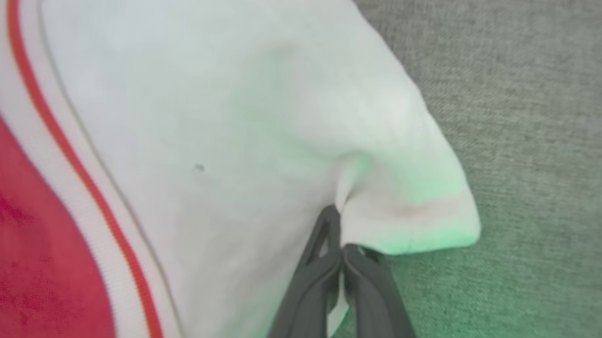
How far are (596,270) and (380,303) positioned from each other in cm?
7.3

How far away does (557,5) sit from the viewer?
8.6cm

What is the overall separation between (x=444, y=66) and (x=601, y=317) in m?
0.09

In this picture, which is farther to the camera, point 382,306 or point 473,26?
point 473,26

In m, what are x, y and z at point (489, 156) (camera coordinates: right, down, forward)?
(0.055, -0.004, 0.089)

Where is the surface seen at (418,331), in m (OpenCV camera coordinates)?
(0.035, 0.048, 0.093)

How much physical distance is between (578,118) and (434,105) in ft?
0.14

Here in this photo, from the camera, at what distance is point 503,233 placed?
0.09 meters

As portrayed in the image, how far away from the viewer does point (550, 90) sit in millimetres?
86

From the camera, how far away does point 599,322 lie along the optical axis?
84 mm

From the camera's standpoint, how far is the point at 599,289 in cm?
8.4

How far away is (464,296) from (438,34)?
3.10 inches

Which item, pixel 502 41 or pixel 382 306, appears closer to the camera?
pixel 382 306

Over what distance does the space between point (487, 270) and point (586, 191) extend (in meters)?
0.04

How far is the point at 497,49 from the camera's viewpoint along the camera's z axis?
0.292 feet

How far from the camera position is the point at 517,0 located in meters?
0.09

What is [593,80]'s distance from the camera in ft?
0.28

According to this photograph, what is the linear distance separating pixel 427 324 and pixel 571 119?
0.07 metres

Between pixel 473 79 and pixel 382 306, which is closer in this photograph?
pixel 382 306

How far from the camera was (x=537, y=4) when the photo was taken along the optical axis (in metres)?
0.09

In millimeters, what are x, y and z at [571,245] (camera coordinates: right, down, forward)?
(78, 22, 85)
